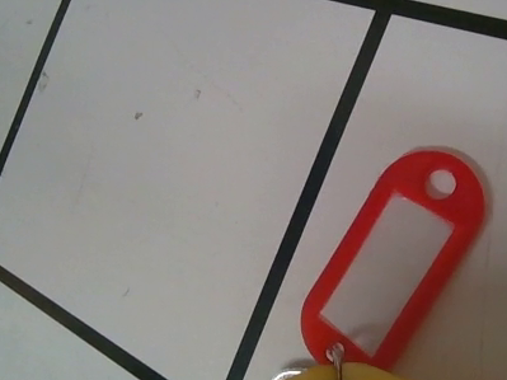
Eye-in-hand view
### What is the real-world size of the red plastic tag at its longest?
Approx. 4.4 cm

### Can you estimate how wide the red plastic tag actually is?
Approx. 2.3 cm

